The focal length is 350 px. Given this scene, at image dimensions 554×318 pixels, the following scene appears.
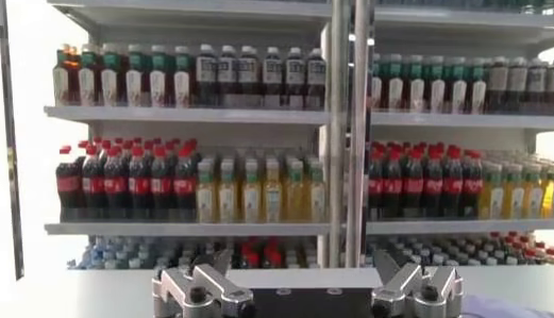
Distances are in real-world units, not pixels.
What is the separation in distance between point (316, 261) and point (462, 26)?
3.151 feet

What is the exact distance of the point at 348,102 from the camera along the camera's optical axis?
1.022 metres

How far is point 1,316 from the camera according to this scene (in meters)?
0.439

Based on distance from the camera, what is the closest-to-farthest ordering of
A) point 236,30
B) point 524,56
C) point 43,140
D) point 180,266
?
point 180,266, point 236,30, point 524,56, point 43,140

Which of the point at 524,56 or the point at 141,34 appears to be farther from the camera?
the point at 524,56

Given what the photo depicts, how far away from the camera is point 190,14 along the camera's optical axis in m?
1.178

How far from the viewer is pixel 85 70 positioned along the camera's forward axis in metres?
1.089

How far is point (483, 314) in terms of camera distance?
46.0cm

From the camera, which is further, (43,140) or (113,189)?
(43,140)

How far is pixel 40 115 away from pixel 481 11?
1.903m

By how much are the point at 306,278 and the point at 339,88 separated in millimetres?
757

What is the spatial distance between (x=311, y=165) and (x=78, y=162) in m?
0.739

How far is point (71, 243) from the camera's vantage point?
1.442m

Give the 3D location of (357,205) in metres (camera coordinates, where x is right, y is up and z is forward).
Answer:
(0.239, -0.138, 1.028)

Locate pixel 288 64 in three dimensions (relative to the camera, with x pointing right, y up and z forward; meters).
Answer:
(0.038, 0.302, 1.138)

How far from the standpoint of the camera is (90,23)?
1.316m

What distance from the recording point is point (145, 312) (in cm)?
45.7

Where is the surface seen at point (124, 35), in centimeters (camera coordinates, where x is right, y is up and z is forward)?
(-58.6, 47.4, 137.0)

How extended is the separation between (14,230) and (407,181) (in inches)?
47.42

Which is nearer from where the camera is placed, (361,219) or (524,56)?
(361,219)

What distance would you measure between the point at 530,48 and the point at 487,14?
48.1cm

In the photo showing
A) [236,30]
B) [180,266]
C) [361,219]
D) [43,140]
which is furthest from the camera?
[43,140]

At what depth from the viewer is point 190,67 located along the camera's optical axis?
1126 mm
